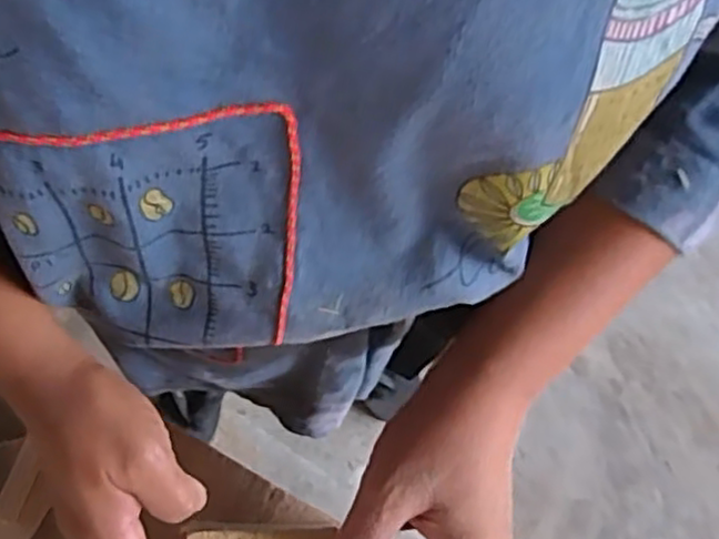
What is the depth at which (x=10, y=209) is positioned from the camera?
0.838 feet

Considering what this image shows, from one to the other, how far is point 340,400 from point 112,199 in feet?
0.91

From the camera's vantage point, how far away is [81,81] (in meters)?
0.21

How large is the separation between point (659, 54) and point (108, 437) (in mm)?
232

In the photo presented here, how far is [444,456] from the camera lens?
0.32m

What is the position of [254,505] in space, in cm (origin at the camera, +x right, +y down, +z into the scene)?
(-5.9, 13.4, 41.3)

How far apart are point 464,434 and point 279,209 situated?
12.1 cm

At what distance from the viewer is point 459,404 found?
12.83 inches

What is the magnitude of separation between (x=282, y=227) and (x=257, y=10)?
9.6 cm

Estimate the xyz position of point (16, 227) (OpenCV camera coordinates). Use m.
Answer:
(-0.126, -0.016, 0.265)

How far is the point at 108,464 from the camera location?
0.954ft

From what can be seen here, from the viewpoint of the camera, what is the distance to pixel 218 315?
1.061 feet

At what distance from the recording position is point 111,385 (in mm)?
308

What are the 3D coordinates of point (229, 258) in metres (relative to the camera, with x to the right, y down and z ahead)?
(-0.053, -0.004, 0.305)

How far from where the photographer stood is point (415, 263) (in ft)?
1.04

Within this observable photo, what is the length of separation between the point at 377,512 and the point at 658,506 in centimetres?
101.3

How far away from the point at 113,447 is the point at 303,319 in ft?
0.31

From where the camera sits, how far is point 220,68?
232 mm
